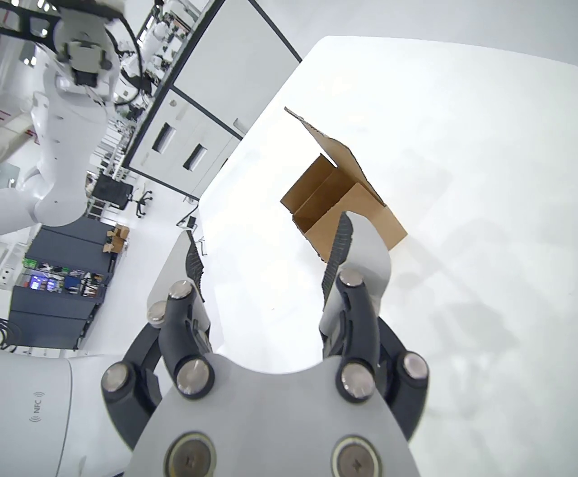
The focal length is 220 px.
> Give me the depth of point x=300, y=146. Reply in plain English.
The depth is 43.5 cm.
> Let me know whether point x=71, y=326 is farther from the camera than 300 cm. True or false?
True
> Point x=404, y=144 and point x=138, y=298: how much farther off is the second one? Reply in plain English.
Approximately 272.5 cm.
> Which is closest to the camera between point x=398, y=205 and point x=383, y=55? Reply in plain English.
Should be point x=398, y=205.
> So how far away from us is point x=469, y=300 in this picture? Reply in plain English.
About 18.8 cm from the camera.
